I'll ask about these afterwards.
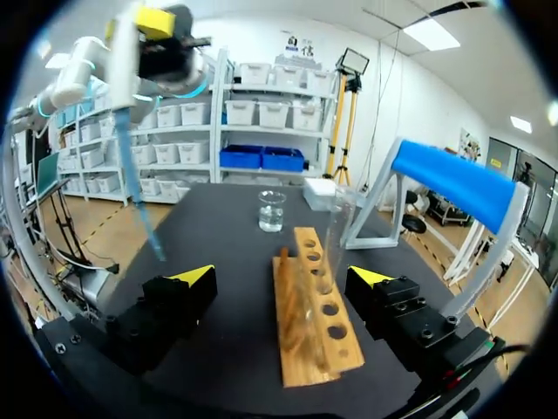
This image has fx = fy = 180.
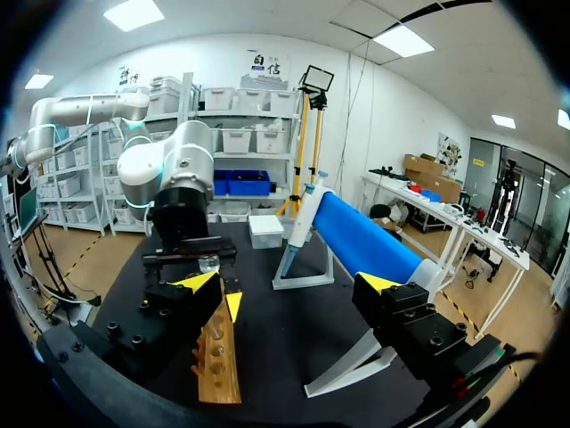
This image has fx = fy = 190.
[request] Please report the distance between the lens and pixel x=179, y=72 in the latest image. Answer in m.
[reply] About 1.62m.
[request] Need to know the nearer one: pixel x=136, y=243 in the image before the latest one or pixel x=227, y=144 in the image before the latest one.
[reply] Pixel x=136, y=243 in the image before the latest one.
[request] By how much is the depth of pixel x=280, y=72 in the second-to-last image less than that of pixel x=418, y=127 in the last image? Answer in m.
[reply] 1.22m.
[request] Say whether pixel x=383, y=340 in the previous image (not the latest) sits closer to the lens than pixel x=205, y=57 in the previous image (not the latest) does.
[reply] Yes.
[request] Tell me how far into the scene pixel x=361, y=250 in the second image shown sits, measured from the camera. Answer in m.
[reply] About 0.21m.
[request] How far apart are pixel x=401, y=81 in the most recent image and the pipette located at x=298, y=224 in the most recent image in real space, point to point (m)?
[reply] About 3.55m.
